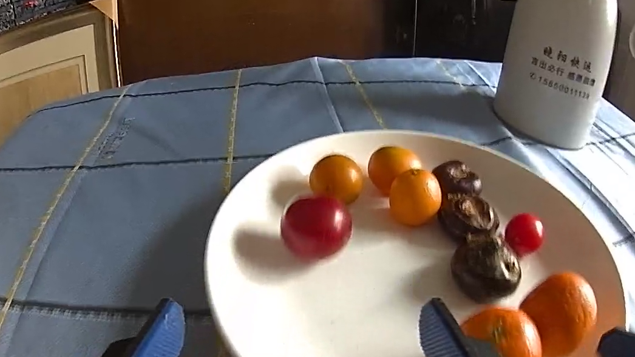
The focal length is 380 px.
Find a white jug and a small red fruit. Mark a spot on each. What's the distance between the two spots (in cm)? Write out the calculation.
White jug: at (564, 23), depth ≈ 29.0 cm
Small red fruit: at (317, 223), depth ≈ 20.3 cm
Gap across the image ≈ 34.0 cm
Depth gap = 29.0 − 20.3 = 8.7 cm
Total distance = √(gap across the image² + depth gap²) = √(34.0² + 8.7²) = 35.1 cm
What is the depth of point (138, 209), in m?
0.272
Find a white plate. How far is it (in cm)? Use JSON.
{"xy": [324, 336], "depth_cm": 18.3}
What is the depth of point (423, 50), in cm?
100.8
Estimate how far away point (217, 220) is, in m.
0.208
